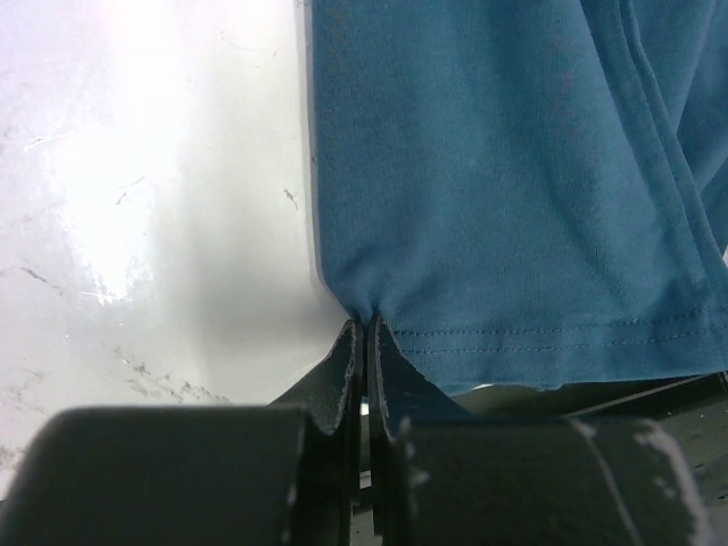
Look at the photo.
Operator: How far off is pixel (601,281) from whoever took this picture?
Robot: 15.8cm
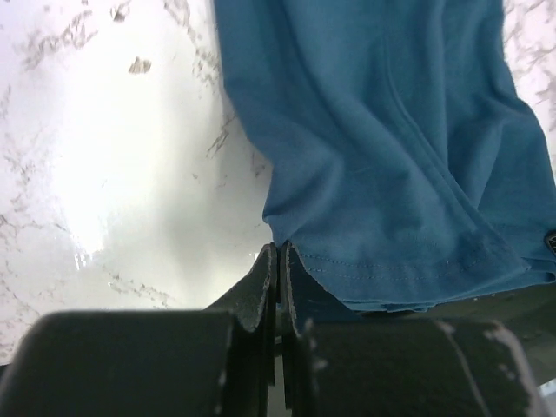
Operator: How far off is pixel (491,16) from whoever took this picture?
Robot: 23.4cm
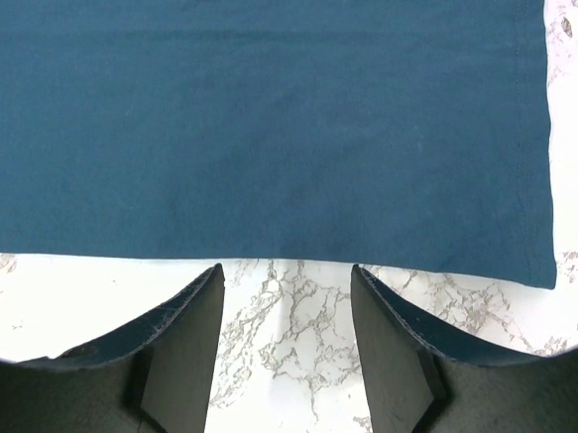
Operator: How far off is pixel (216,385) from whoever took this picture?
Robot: 20.4cm
